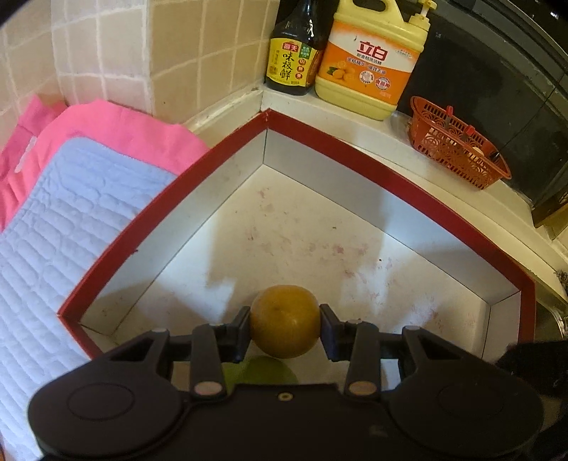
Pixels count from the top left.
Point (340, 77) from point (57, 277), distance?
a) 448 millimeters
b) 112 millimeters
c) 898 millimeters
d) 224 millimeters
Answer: a
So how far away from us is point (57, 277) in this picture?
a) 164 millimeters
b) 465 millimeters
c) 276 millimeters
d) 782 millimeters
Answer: a
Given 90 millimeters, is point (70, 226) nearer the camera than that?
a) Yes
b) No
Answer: b
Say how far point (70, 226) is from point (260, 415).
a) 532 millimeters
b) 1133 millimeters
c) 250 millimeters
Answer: c
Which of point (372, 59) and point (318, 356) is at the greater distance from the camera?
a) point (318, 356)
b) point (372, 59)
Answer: b
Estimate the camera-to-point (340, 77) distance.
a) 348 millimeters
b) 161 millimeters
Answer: a
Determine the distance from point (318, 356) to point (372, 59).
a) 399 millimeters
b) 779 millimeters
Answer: a
